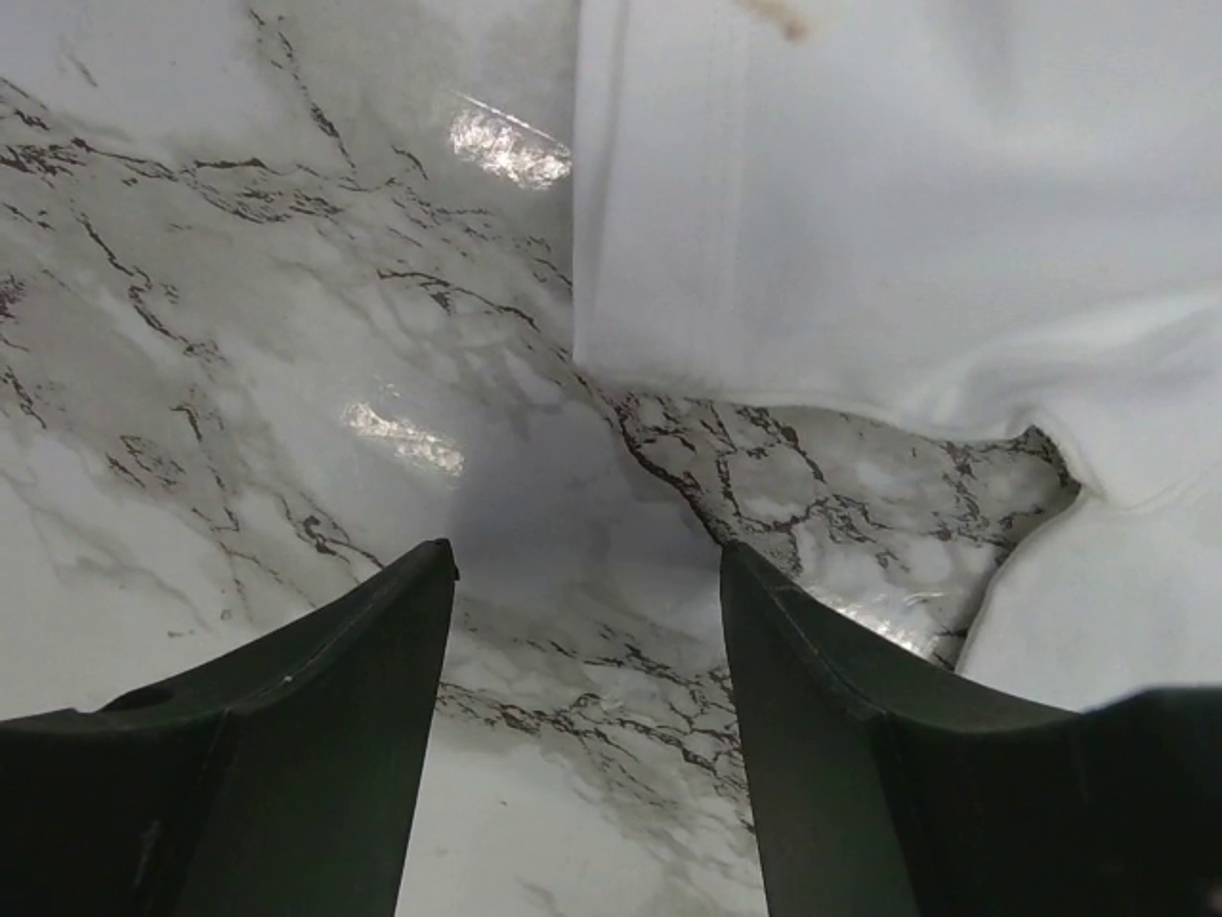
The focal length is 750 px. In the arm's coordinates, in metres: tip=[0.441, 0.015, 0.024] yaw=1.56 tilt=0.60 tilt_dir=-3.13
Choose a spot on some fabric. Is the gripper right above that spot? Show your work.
Fabric: pixel (930, 218)
Spot straight below the gripper: (585, 550)
Gap right in the picture ≈ 0.062 m
Gap up in the picture ≈ 0.065 m
Picture right, in the arm's axes = (cos(yaw), sin(yaw)) = (cos(1.56), sin(1.56)) = (0.011, 1.000)
Picture up, in the arm's axes = (-sin(yaw), cos(yaw)) = (-1.000, 0.011)
Move = gap right · picture right + gap up · picture up = 0.062 · (0.011, 1.000) + 0.065 · (-1.000, 0.011) = (-0.064, 0.063) m
New position = tip + move = (0.441, 0.015) + (-0.064, 0.063) = (0.377, 0.078) m
Distance to move = √((-0.064)² + 0.063²) = 0.090 m
Lined up (within 0.02 m)? 0.090 ≥ 0.02, so no
